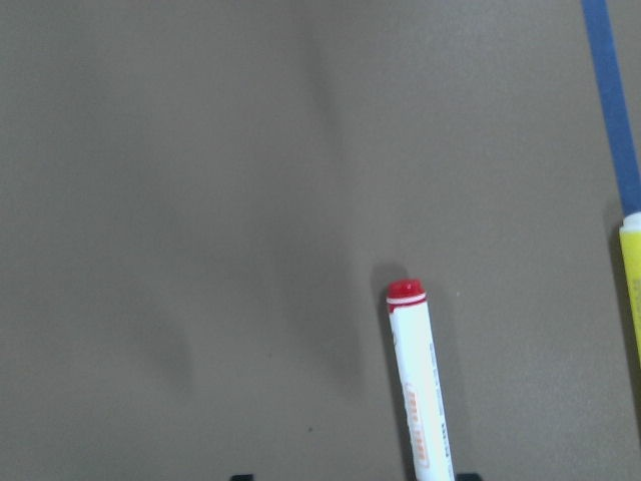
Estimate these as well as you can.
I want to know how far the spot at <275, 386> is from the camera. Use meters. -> 0.196 meters
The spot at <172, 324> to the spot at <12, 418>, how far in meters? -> 0.081 meters
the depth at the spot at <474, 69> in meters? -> 0.187 meters
